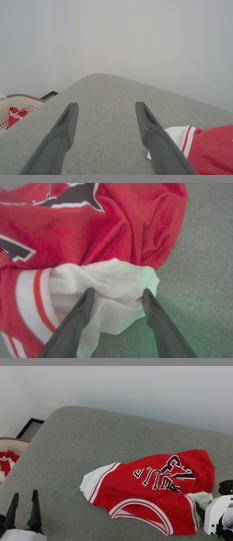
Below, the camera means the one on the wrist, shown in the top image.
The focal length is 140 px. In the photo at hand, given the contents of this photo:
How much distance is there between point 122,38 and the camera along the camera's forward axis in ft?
2.097

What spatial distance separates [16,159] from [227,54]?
2.333ft

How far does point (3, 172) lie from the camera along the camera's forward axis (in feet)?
0.705

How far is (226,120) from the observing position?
0.360 meters

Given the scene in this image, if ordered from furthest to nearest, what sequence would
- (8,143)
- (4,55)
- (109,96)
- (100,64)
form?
(100,64), (4,55), (109,96), (8,143)

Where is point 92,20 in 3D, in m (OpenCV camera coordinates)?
(-0.109, -0.305, 0.640)

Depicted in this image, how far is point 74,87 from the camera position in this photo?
0.428 meters

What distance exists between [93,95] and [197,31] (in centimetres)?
45.6

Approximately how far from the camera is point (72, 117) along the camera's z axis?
9.0cm

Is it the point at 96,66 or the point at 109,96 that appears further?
the point at 96,66

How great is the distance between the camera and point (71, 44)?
0.733 m

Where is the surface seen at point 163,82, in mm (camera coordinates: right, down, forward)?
(216, -25, 676)

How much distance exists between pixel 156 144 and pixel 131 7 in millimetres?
607

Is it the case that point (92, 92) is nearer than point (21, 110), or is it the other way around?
point (92, 92)

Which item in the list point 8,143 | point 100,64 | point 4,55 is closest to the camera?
point 8,143

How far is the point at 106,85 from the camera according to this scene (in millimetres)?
454

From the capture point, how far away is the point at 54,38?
74.8 cm

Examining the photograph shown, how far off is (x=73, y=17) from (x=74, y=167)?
2.107 feet

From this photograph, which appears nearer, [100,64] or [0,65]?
[0,65]

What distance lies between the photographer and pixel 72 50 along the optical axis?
75.0 cm

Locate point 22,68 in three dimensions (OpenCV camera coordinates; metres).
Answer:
(-0.454, -0.089, 0.666)

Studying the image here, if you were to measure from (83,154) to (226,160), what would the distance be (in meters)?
0.230

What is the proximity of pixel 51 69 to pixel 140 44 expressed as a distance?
0.561 metres
